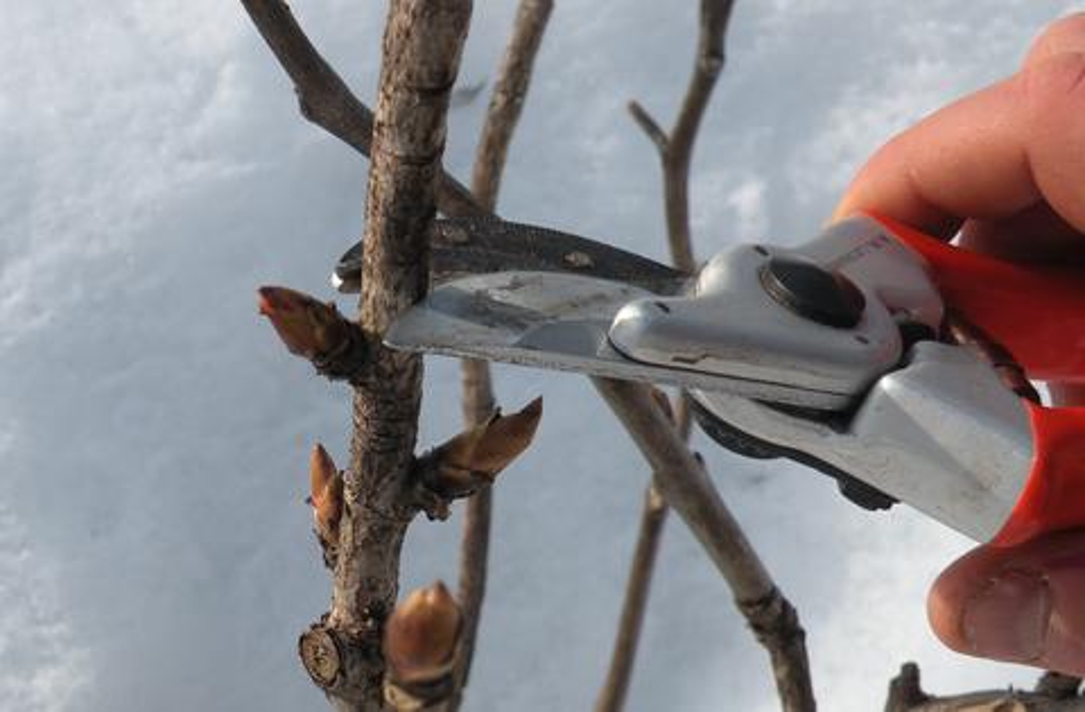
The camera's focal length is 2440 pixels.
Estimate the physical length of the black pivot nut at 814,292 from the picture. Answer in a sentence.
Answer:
Physically, the black pivot nut at 814,292 is about 2.0 cm in length.
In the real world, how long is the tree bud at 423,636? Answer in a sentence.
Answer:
The physical length of the tree bud at 423,636 comes to roughly 1.5 cm.
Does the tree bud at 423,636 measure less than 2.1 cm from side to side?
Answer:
yes
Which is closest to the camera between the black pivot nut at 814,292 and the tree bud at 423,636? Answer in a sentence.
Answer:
Of the black pivot nut at 814,292 and the tree bud at 423,636, the lower depth value goes to the tree bud.
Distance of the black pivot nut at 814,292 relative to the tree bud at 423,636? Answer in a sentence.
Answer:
Between the tree bud at 423,636 and the black pivot nut at 814,292, the distance is 14.3 cm.
